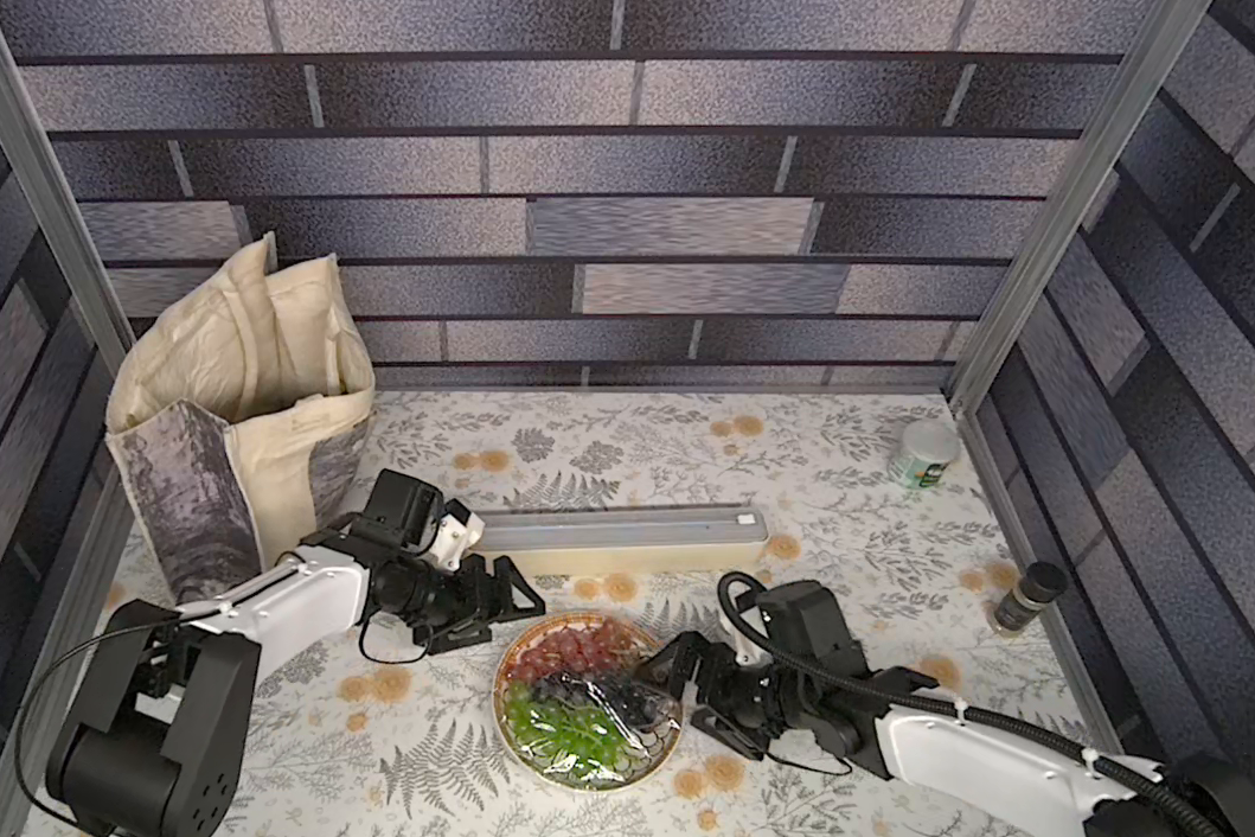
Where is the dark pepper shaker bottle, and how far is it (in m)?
(1045, 580), 0.918 m
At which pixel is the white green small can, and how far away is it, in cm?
(928, 447), 108.5 cm
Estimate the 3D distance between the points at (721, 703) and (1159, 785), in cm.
35.8
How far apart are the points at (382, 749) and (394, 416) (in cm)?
48.1
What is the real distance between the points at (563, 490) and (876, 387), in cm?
52.0
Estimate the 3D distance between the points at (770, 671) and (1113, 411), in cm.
54.4
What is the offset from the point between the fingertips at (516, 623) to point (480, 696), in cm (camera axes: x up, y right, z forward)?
-8.6, -3.9, 3.0
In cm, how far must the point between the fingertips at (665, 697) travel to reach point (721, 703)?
10.5
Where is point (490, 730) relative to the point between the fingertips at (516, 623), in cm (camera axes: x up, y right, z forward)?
-11.4, -2.8, -0.2
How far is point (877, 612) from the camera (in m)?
1.012
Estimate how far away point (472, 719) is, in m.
0.930
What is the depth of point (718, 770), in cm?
89.4
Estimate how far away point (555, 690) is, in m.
0.898
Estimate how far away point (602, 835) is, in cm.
85.1
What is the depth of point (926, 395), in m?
1.246
